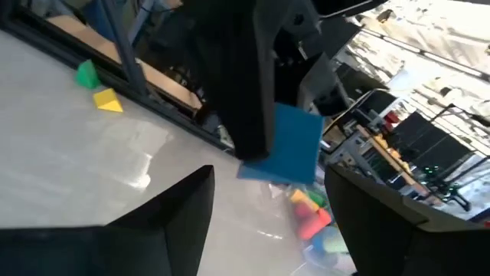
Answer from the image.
How far ahead of your fingertips is the green block seen at (86, 77), counting only the way the gripper faces? I need it in millimeters. Format: JSON
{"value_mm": 294}
Need to align with the green block seen at (86, 77): what's my horizontal and vertical correction? I need it in millimeters. Format: JSON Positive means right and down.
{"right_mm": -255, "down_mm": -9}
Sideways move to line up with the yellow block seen at (106, 100), please. I need it in millimeters. Format: JSON Positive means right.
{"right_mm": -224}
